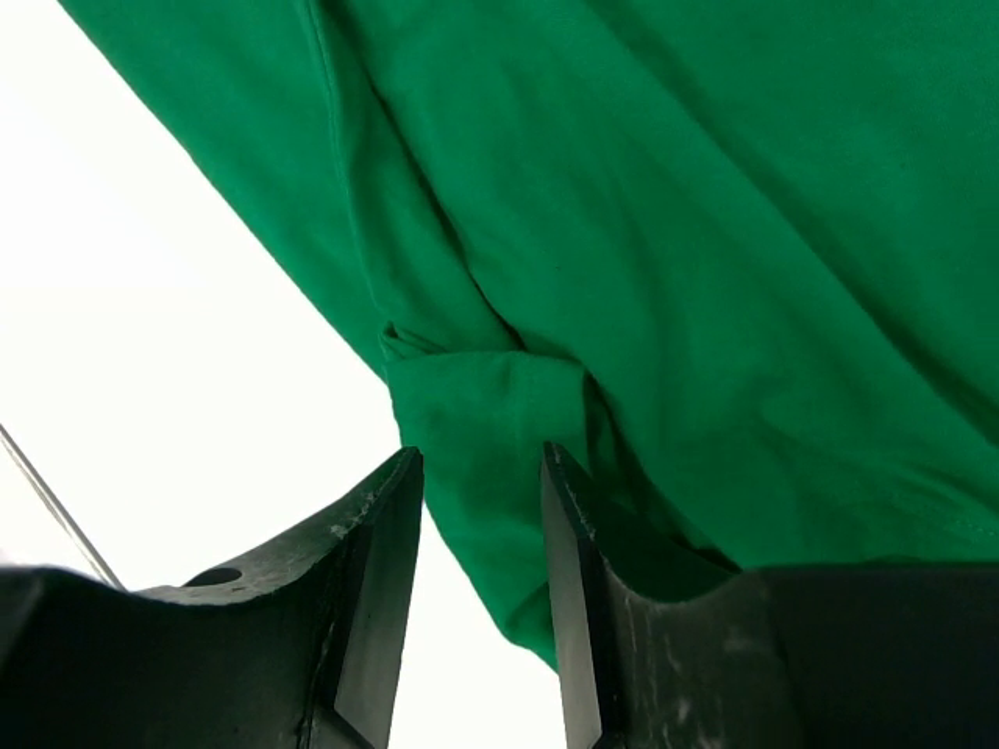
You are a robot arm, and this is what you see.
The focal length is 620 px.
### Approach-axis distance from fingertips to the green cloth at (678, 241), please. Round it.
Estimated 5 cm.

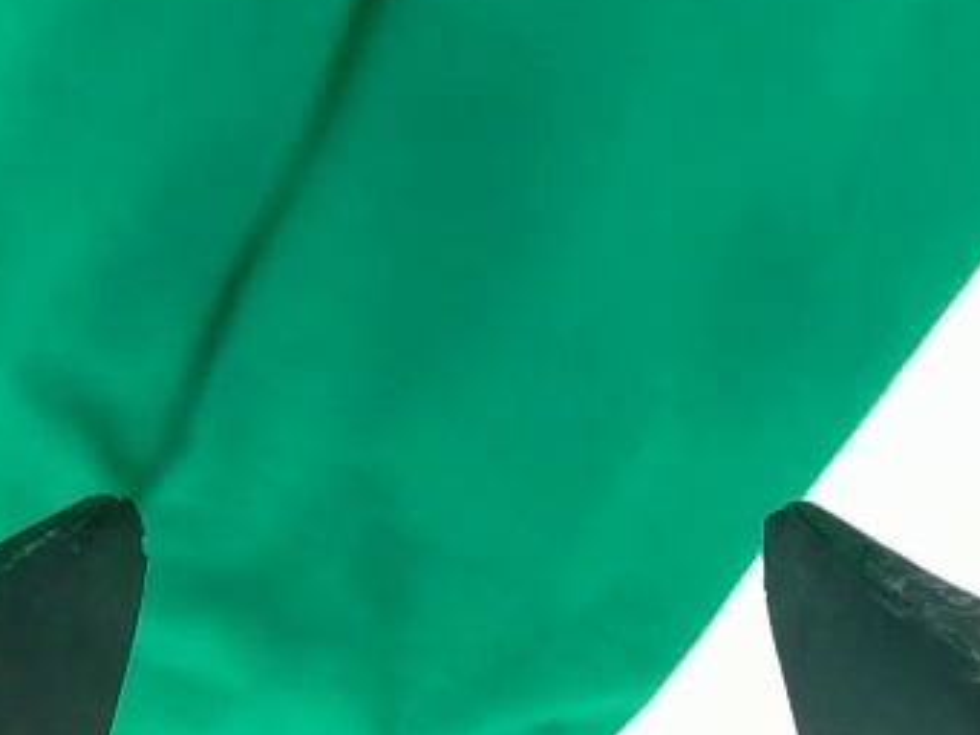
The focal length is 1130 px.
### Approach-axis distance from fingertips to the green cloth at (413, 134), please. Round it.
Estimated 4 cm.

